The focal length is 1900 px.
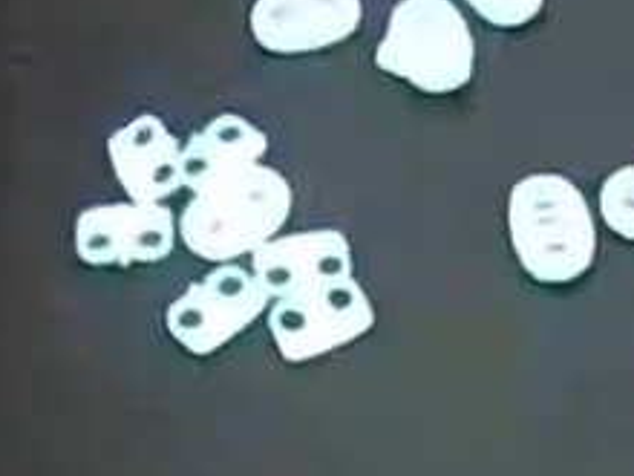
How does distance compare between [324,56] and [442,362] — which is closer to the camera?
[442,362]

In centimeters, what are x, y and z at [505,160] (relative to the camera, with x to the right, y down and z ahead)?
(3.8, -1.6, 37.8)

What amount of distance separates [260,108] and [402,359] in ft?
0.211

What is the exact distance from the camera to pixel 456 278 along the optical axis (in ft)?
1.198

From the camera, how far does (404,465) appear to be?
350mm

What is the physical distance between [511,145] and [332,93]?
39 millimetres

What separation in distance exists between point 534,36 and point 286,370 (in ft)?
0.301

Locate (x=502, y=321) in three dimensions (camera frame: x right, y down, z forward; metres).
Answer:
(0.035, 0.016, 0.361)

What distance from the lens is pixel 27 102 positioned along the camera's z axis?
385mm

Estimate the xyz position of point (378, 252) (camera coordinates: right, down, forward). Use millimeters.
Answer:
(12, 3, 370)

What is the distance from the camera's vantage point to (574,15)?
39.6cm

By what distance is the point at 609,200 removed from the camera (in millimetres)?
369

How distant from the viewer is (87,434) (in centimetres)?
35.6

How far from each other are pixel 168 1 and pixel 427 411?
0.107m

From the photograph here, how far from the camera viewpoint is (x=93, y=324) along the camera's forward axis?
364 mm

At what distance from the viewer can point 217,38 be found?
39.5cm

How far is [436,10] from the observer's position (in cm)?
39.6

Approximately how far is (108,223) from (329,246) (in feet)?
0.144

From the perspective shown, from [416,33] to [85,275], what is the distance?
0.282ft
